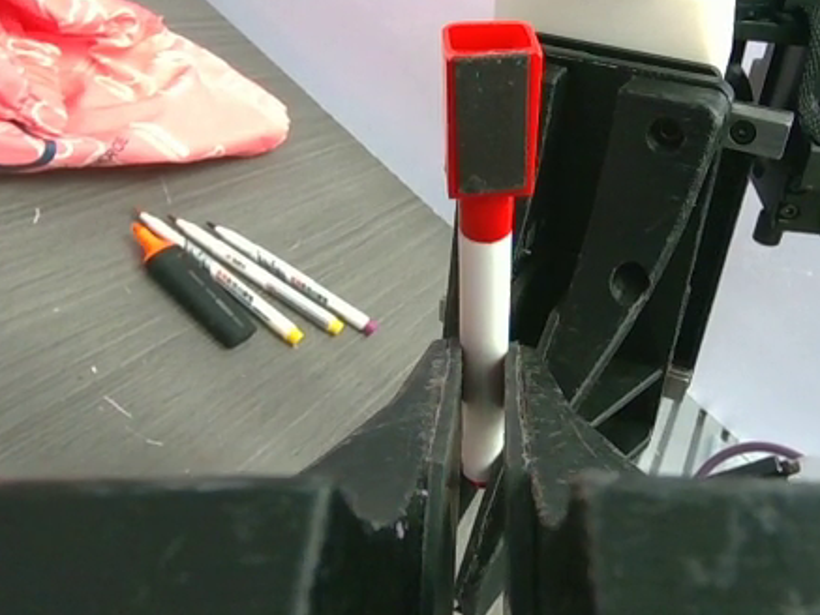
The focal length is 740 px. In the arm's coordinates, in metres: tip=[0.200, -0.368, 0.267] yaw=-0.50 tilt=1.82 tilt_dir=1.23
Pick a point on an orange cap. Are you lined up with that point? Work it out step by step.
Orange cap: pixel (151, 242)
Spot straight below the gripper: below the image
Offset right in the image ≈ -0.097 m
Offset up in the image ≈ 0.271 m
Image right, in the arm's axes = (cos(yaw), sin(yaw)) = (cos(-0.50), sin(-0.50)) = (0.878, -0.479)
Image up, in the arm's axes = (-sin(yaw), cos(yaw)) = (0.479, 0.878)
Move = offset right * image right + offset up * image up = -0.097 * (0.878, -0.479) + 0.271 * (0.479, 0.878) = (0.045, 0.284) m
Goal = tip + move = (0.200, -0.368) + (0.045, 0.284) = (0.245, -0.084) m
Length of the move = sqrt(0.045^2 + 0.284^2) = 0.288 m
Lined up (within 0.02 m)? 0.288 >= 0.02, so no
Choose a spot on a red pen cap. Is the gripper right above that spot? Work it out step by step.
Red pen cap: pixel (492, 59)
Spot straight below the gripper: below the image
Offset right in the image ≈ -0.034 m
Offset up in the image ≈ -0.016 m, ignoring height (the point only appears above the landing spot because of the viewpoint)
Image right, in the arm's axes = (cos(yaw), sin(yaw)) = (cos(-0.50), sin(-0.50)) = (0.878, -0.479)
Image up, in the arm's axes = (-sin(yaw), cos(yaw)) = (0.479, 0.878)
Move = offset right * image right + offset up * image up = -0.034 * (0.878, -0.479) + (-0.016) * (0.479, 0.878) = (-0.038, 0.002) m
Goal = tip + move = (0.200, -0.368) + (-0.038, 0.002) = (0.162, -0.366) m
Length of the move = sqrt((-0.038)^2 + 0.002^2) = 0.038 m
Lined up (within 0.02 m)? 0.038 >= 0.02, so no
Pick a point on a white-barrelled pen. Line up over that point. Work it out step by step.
White-barrelled pen: pixel (196, 233)
Spot straight below the gripper: below the image
Offset right in the image ≈ -0.079 m
Offset up in the image ≈ 0.302 m
Image right, in the arm's axes = (cos(yaw), sin(yaw)) = (cos(-0.50), sin(-0.50)) = (0.878, -0.479)
Image up, in the arm's axes = (-sin(yaw), cos(yaw)) = (0.479, 0.878)
Move = offset right * image right + offset up * image up = -0.079 * (0.878, -0.479) + 0.302 * (0.479, 0.878) = (0.075, 0.303) m
Goal = tip + move = (0.200, -0.368) + (0.075, 0.303) = (0.275, -0.065) m
Length of the move = sqrt(0.075^2 + 0.303^2) = 0.312 m
Lined up before the move (within 0.02 m)? 0.312 >= 0.02, so no
